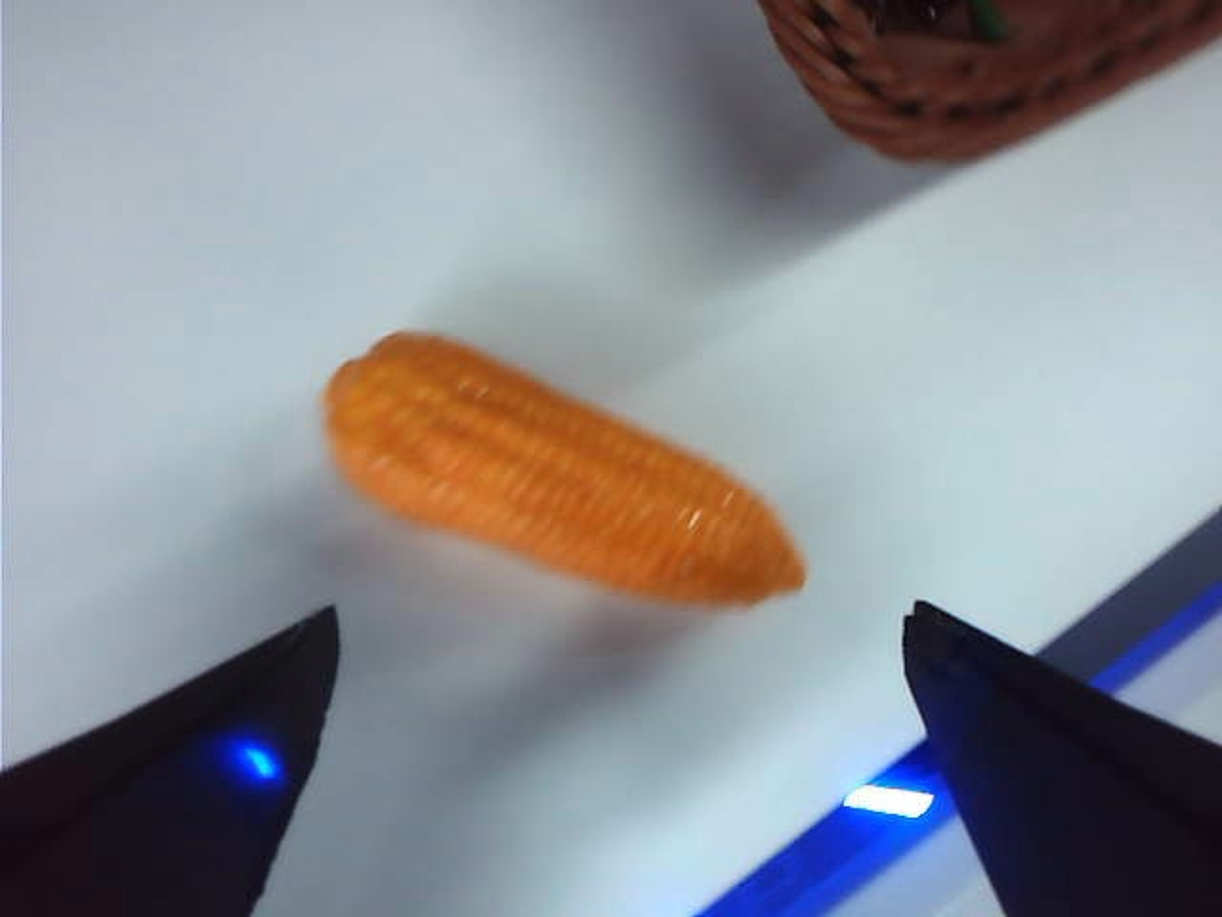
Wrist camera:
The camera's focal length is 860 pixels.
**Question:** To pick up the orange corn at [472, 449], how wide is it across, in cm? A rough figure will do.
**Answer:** 4 cm

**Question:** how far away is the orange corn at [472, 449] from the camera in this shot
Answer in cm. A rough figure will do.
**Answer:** 21 cm

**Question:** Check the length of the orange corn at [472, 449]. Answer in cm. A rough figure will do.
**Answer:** 13 cm

